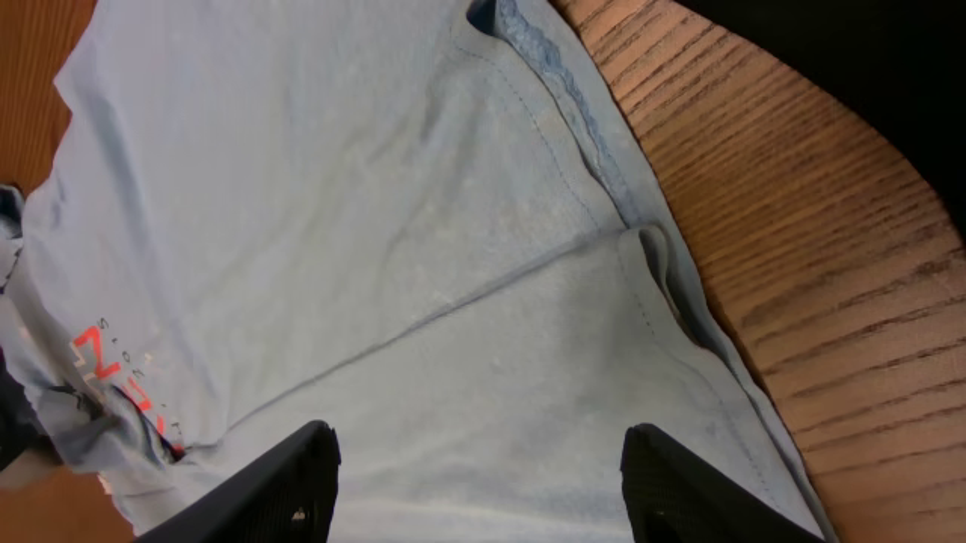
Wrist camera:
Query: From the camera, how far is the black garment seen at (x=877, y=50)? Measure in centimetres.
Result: 11.5 centimetres.
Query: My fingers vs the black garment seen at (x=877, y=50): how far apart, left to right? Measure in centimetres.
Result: Right 9.4 centimetres.
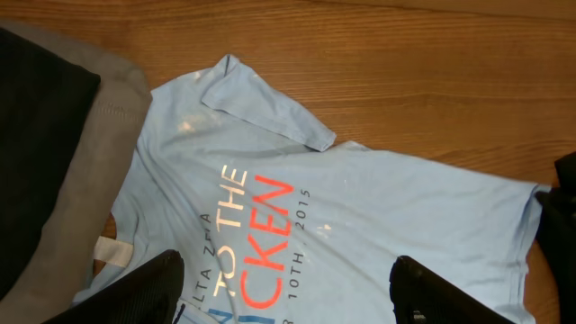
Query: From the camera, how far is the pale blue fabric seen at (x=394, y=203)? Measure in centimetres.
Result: 46.1 centimetres.
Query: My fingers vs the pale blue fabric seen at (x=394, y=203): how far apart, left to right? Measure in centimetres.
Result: Right 16.7 centimetres.
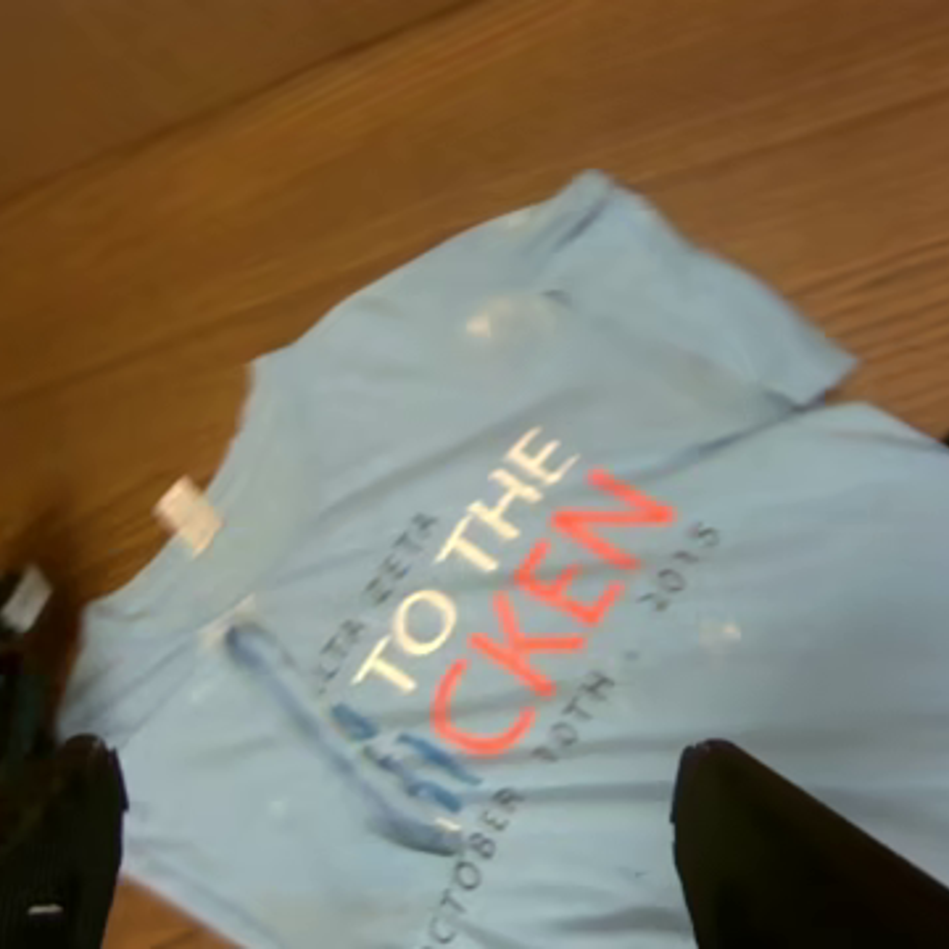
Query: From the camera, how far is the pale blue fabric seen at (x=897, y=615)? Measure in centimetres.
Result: 42.7 centimetres.
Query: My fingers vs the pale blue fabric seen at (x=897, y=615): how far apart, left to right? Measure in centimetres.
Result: Right 25.0 centimetres.
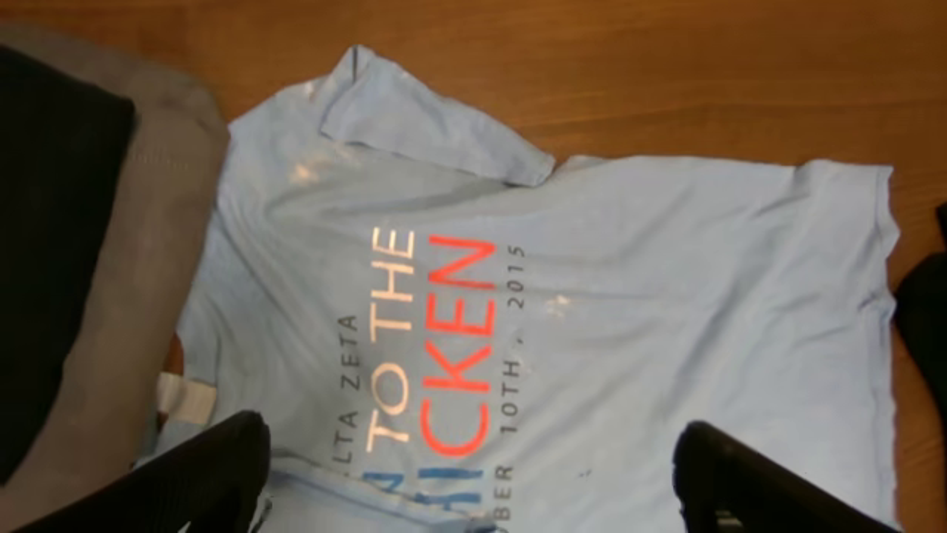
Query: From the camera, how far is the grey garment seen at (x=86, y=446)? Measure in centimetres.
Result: 27.8 centimetres.
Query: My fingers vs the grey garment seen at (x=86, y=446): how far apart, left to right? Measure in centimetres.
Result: Left 22.6 centimetres.
